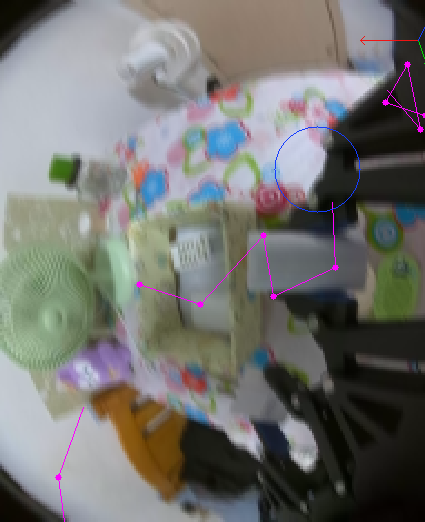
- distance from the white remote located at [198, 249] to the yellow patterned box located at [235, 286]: 11.4 cm.
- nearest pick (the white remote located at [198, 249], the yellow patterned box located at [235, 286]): The yellow patterned box.
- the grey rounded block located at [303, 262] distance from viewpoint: 8.1 cm.
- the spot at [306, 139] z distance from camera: 23.1 cm.
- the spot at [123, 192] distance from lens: 41.5 cm.
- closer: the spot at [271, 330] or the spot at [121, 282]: The spot at [271, 330].
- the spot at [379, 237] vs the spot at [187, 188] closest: The spot at [379, 237].
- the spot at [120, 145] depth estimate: 42.0 cm.
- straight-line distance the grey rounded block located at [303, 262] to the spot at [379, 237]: 20.8 cm.
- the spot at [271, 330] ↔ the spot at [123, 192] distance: 43.0 cm.
